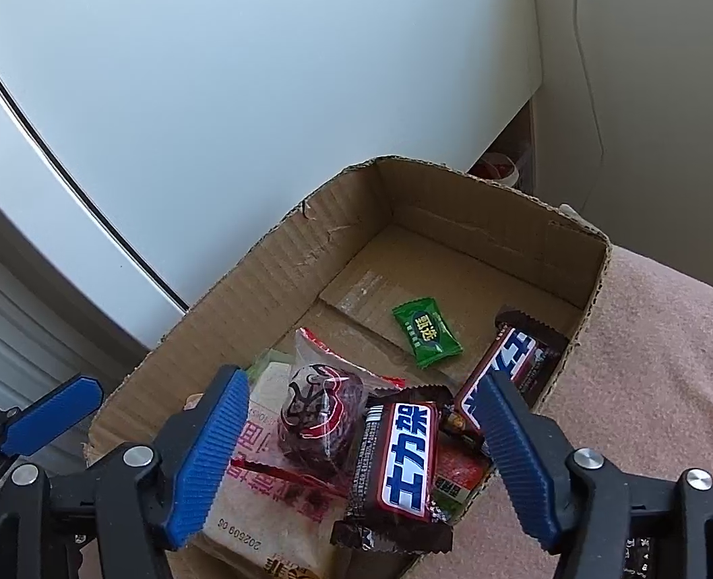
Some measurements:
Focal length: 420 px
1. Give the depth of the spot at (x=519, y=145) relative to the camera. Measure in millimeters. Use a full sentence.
From where the picture was taken, the spot at (x=519, y=145) is about 676 millimeters away.
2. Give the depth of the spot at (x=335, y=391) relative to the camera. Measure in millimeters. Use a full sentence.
From where the picture was taken, the spot at (x=335, y=391) is about 160 millimeters away.
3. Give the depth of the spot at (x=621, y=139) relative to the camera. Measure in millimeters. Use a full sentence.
From where the picture was taken, the spot at (x=621, y=139) is about 518 millimeters away.
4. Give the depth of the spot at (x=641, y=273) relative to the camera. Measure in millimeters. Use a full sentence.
From where the picture was taken, the spot at (x=641, y=273) is about 210 millimeters away.
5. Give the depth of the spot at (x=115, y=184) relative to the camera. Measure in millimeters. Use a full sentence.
From where the picture was taken, the spot at (x=115, y=184) is about 210 millimeters away.
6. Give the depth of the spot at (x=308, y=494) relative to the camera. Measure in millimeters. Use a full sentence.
From where the picture was taken, the spot at (x=308, y=494) is about 163 millimeters away.
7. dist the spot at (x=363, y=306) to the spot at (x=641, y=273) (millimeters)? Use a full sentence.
The estimated distance from the spot at (x=641, y=273) to the spot at (x=363, y=306) is 176 millimeters.
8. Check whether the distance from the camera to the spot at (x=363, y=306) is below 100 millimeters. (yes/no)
no
